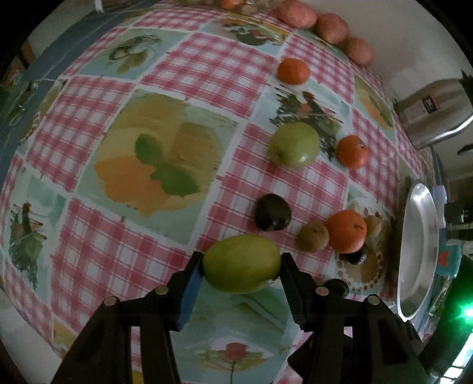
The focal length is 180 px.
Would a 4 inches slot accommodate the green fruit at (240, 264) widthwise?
yes
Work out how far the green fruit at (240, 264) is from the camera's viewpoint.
0.096 metres
